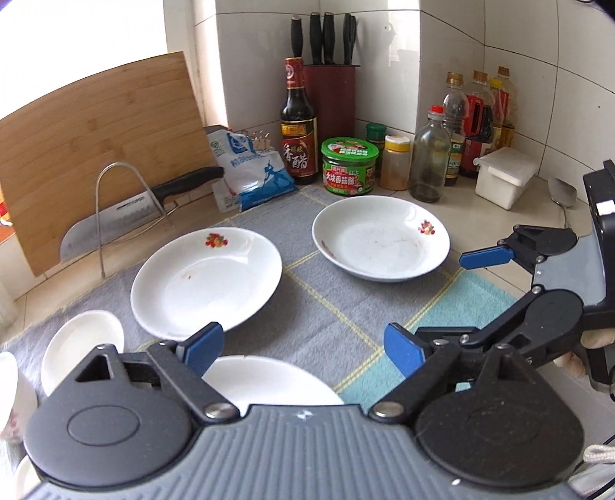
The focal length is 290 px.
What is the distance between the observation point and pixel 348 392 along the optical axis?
0.806ft

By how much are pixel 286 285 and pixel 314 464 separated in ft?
1.006

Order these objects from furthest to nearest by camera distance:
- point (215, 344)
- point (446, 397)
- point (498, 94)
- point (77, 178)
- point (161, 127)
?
point (498, 94) > point (161, 127) > point (77, 178) > point (215, 344) > point (446, 397)

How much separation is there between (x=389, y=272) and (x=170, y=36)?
22.76 inches

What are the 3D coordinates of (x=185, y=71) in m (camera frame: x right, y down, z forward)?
(-0.197, -0.307, 0.369)

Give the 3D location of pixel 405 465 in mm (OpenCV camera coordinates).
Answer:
(19, 39, 42)

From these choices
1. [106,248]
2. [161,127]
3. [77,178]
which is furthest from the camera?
[106,248]

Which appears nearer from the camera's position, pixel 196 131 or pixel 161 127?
pixel 161 127

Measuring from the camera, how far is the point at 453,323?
11.61 inches

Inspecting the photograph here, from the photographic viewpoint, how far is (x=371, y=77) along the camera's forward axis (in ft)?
1.580

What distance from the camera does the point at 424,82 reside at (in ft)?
1.351

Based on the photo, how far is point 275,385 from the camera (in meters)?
0.231

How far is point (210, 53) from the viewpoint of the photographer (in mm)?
414

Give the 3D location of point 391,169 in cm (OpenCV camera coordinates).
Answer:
(15.8, -16.5, 49.9)

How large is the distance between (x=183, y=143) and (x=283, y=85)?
0.814ft

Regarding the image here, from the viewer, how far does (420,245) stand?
1.247 feet

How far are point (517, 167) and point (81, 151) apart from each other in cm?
80.2

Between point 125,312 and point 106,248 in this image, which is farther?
point 106,248

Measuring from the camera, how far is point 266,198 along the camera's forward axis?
1.595 ft

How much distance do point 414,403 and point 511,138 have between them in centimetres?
85.3

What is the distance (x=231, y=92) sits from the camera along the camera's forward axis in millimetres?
459

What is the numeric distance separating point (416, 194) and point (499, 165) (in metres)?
0.212
